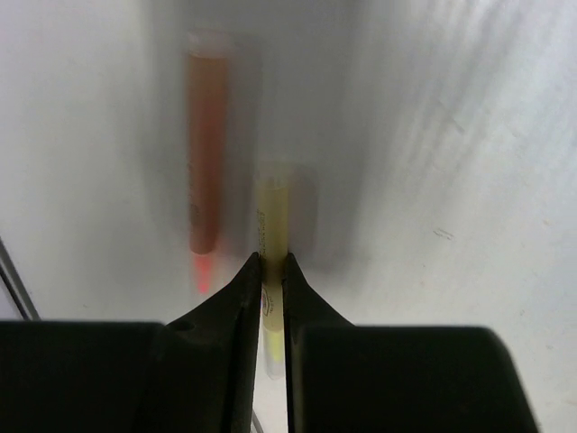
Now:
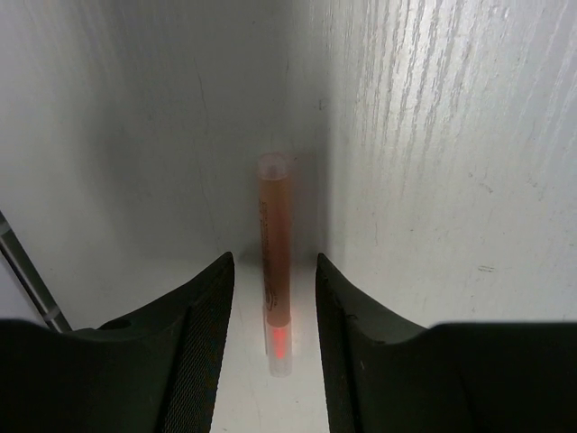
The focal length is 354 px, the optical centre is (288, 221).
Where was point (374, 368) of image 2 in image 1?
on the gripper
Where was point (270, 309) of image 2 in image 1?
[191, 234]
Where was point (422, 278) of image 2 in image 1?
[364, 228]
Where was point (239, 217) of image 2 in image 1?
[161, 110]
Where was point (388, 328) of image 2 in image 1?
on the gripper
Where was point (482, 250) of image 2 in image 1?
[437, 205]
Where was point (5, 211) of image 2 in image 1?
out of view
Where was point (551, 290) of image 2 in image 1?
[510, 272]
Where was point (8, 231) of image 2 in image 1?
out of view
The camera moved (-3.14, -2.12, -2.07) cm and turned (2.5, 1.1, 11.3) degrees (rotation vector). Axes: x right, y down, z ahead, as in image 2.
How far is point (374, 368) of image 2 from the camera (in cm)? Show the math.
Match in image 1: it moves with the camera, so can't triangulate
Depth by eye: about 4.9 cm
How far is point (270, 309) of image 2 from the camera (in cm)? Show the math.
Match in image 1: (191, 234)
Lens distortion: small
Without the rotation = (191, 234) rotated by (-2.5, -1.1, -11.3) degrees = (189, 269)
Disparity in x = 189 - 270 = -81 px
Pixels from centre = 189 - 288 = -99 px
Depth = (focal length * move right - pixels from centre * move ahead) / disparity = (354 * (-3.14) - (-99) * (-2.07)) / (-81) = (-1111.56 - 204.93) / (-81) = -1316.49 / (-81) = 16.3 cm
